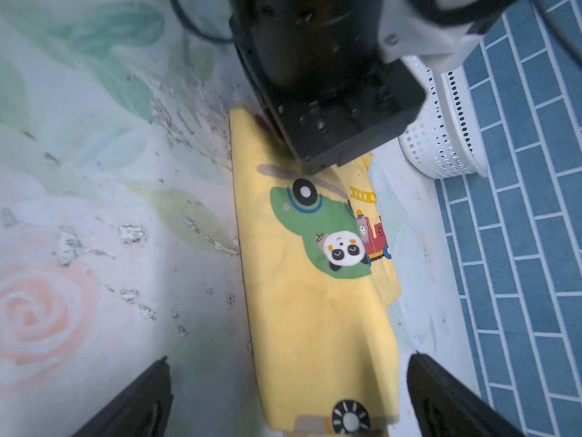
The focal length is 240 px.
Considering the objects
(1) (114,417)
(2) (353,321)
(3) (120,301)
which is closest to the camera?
(1) (114,417)

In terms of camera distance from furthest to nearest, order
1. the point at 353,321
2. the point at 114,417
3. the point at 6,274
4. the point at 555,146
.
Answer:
the point at 555,146
the point at 353,321
the point at 6,274
the point at 114,417

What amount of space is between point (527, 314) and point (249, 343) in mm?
546

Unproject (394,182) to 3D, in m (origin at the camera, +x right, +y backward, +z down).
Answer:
(0.166, -0.402, -0.053)

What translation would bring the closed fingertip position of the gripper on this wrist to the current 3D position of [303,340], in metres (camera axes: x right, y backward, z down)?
(0.009, -0.042, 0.011)

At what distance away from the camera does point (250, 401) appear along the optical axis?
0.145 metres

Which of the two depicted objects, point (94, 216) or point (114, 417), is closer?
point (114, 417)

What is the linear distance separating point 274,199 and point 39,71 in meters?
0.127

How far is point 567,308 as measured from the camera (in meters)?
0.419

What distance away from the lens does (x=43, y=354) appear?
92mm

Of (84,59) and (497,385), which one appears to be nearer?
(84,59)

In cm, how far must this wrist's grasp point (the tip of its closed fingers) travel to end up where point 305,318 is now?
4.6

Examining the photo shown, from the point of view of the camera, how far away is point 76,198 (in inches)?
4.32

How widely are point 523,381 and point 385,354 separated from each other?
20.54 inches

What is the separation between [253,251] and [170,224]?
0.163 ft

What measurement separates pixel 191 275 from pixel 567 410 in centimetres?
63.0

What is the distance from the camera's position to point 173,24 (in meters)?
0.169

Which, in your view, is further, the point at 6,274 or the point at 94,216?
the point at 94,216

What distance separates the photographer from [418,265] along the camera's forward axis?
0.393 meters

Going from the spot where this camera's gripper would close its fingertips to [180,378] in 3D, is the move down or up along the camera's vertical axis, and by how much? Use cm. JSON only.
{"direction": "down", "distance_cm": 2.4}

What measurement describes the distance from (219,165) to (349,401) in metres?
0.152

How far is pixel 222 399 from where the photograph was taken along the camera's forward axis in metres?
0.134

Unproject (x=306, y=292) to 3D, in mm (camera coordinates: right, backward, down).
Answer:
(9, -143, 40)

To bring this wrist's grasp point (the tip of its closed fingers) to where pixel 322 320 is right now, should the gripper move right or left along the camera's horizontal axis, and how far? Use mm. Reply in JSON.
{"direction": "right", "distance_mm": 20}

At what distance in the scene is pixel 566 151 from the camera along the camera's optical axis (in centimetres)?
43.3

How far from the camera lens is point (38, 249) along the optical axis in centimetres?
9.7

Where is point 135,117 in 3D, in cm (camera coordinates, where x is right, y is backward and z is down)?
(-8.8, -13.6, -5.3)
